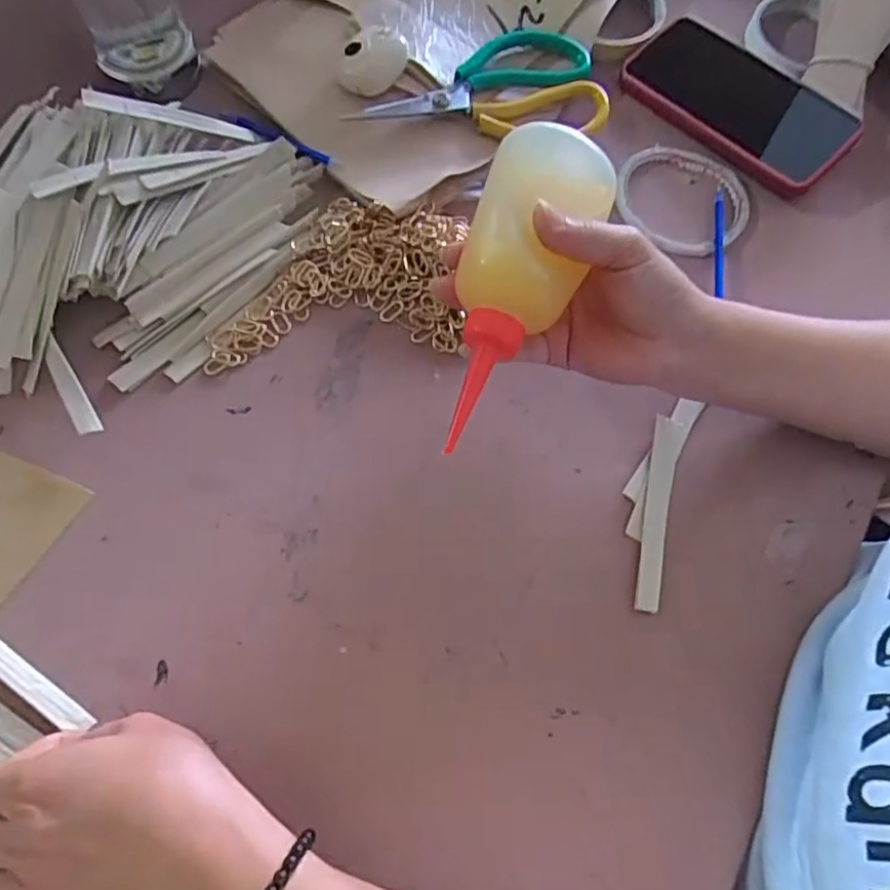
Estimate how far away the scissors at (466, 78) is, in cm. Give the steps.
Edges: (345, 117), (609, 107)
Physical span across the line of sight ≈ 19.2 cm
Span in the image = sqrt((609 - 345)^2 + (117 - 107)^2) = 264 px
Focal length ≈ 640 px
Depth = focal length * physical span / span in the image = 640 * 19.2 / 264 = 46.5 cm
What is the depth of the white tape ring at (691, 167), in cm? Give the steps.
Edges: (615, 201), (750, 201)
Physical span across the line of sight ≈ 9.5 cm
Span in the image = 750 - 615 = 135 px
Depth = focal length * physical span / span in the image = 640 * 9.5 / 135 = 45.0 cm
